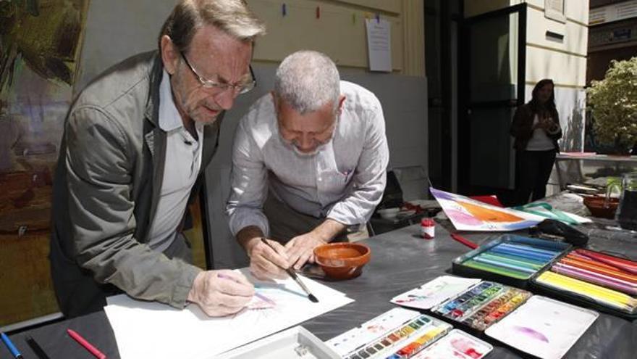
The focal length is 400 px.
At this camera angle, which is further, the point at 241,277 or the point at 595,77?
the point at 595,77

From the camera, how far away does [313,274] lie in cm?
108

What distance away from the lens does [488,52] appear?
4.90 m

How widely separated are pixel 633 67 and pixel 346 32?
2357 mm

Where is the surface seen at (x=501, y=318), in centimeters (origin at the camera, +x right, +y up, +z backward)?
(34, -26, -75)

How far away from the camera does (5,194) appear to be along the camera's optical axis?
190 cm

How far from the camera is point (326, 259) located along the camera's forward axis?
1.03m

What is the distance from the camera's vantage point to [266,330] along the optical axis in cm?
80

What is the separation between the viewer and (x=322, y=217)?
1.63 m

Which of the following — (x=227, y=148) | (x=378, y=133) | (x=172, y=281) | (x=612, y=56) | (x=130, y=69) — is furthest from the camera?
(x=612, y=56)

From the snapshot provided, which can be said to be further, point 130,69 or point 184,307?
point 130,69

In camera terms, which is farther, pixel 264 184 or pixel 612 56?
pixel 612 56

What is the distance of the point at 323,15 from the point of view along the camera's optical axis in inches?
125

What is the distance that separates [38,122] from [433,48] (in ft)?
13.1

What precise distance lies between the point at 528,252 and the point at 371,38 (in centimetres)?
280

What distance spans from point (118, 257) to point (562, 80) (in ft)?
20.5

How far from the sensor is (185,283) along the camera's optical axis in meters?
0.90

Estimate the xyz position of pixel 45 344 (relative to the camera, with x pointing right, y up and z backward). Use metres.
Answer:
(-0.50, -0.30, -0.73)

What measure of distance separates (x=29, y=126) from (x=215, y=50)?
149cm

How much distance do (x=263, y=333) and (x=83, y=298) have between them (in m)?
0.66

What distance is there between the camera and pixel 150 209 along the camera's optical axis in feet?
3.63

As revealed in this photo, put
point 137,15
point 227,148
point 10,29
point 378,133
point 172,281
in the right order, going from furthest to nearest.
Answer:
point 227,148 > point 137,15 > point 10,29 > point 378,133 > point 172,281

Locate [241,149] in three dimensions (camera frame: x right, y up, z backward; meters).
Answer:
(-0.28, 0.11, -1.46)
